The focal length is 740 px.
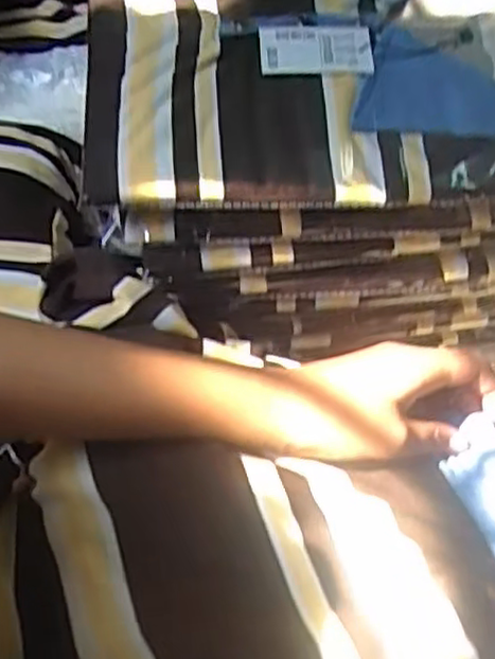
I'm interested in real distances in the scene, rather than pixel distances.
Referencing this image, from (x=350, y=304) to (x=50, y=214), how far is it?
198 mm

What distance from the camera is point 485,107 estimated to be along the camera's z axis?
45.2 cm

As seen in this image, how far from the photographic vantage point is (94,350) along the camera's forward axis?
0.303 metres

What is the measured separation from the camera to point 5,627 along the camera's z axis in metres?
0.311

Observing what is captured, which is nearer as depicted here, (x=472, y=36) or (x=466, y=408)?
(x=466, y=408)

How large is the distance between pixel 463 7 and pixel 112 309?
293 millimetres

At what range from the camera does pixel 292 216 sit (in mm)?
435

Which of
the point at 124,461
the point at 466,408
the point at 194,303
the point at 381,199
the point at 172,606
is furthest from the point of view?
the point at 194,303

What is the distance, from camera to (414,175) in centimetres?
43.9

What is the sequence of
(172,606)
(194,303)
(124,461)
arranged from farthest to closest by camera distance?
(194,303), (124,461), (172,606)

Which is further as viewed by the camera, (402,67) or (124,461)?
(402,67)

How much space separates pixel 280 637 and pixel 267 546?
0.128 feet

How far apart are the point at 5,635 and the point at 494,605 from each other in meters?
0.211

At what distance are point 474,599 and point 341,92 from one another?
297mm

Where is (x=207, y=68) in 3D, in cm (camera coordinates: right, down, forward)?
(-2.2, -14.6, 46.0)

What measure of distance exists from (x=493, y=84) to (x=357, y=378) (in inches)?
9.05

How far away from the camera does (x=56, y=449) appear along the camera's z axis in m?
0.326

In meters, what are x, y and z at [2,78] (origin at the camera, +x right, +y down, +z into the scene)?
(-0.216, -0.214, 0.711)

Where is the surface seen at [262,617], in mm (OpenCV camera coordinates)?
(6, 114, 276)

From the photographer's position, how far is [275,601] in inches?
11.00

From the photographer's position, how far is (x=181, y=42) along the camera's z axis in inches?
18.66

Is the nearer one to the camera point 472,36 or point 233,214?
point 233,214

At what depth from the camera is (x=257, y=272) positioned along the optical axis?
463 millimetres
